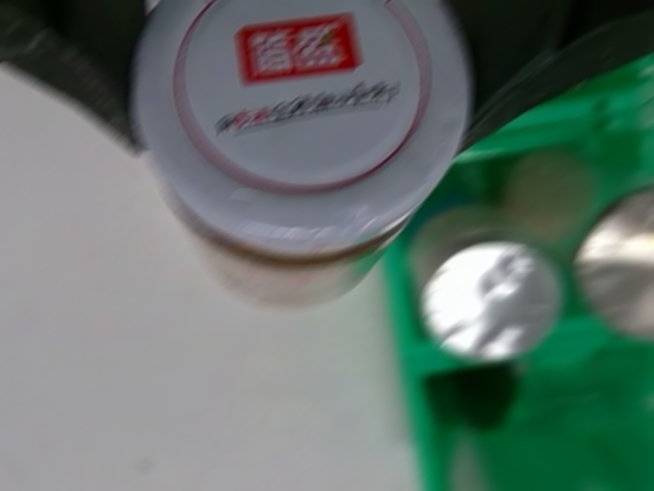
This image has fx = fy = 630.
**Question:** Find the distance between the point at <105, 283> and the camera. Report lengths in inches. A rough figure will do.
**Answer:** 18 inches

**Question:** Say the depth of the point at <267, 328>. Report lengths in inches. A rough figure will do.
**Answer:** 18 inches

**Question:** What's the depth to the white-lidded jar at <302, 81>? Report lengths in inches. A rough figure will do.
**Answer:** 4 inches

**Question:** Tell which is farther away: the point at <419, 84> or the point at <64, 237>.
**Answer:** The point at <64, 237>

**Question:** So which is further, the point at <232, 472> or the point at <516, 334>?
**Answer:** The point at <232, 472>

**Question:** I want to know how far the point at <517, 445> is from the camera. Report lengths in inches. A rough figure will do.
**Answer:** 15 inches

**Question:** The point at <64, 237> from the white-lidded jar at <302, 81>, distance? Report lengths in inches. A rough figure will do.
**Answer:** 15 inches

